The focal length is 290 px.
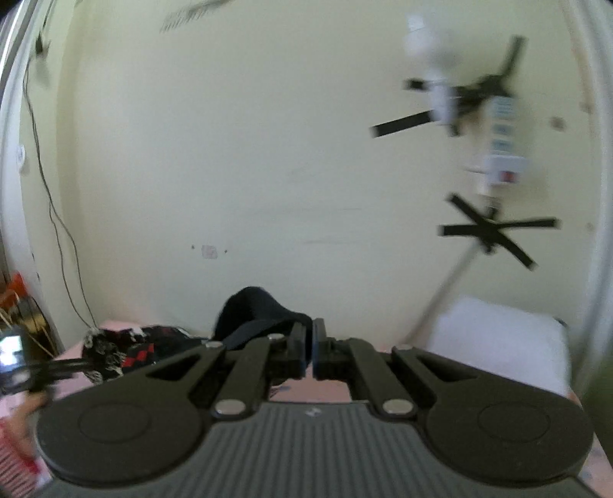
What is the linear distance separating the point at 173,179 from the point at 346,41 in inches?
16.70

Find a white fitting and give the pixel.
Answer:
(433, 50)

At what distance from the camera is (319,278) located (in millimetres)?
527

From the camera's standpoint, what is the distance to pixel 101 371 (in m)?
0.467

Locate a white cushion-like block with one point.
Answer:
(498, 337)

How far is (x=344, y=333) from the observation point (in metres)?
0.556

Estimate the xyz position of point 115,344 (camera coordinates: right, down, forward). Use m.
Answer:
(-0.493, 0.215, 0.555)

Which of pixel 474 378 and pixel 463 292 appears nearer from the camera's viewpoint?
pixel 474 378

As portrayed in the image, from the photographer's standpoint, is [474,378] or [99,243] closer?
[474,378]

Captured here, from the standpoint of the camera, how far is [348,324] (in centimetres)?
54.6

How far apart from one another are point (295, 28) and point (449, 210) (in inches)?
16.33

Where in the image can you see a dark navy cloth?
[261,310]

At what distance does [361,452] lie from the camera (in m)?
0.043

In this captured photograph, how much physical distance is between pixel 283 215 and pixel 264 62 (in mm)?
285

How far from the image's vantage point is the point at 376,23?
0.350 metres

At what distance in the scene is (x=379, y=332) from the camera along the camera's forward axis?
0.535 m

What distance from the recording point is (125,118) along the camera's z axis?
0.498m

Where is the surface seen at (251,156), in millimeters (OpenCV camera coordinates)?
(-114, -179, 478)

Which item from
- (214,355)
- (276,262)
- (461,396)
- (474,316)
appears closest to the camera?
(461,396)

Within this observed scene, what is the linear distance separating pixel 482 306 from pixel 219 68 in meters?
0.596
